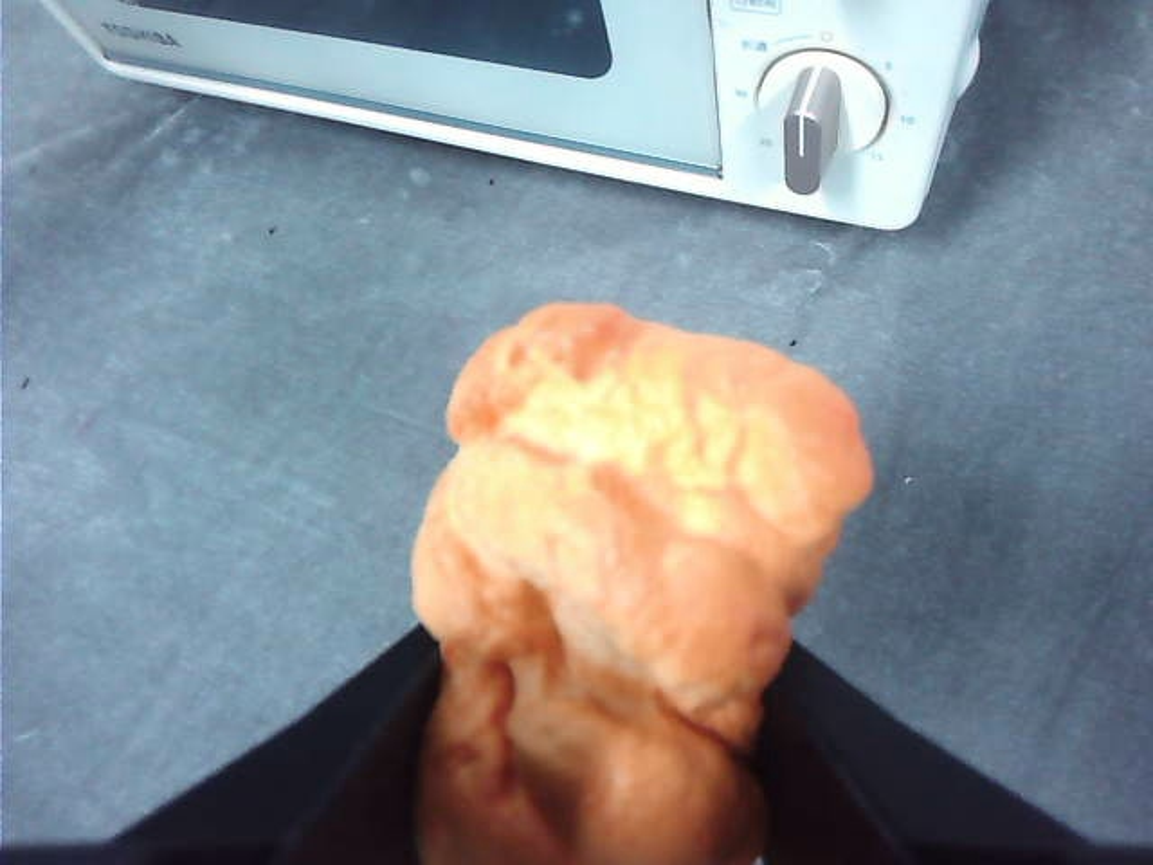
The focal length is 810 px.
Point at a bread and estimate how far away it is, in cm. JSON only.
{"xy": [629, 557], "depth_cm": 8.4}
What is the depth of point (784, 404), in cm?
9.4
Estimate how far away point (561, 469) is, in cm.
9.1
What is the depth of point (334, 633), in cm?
28.3
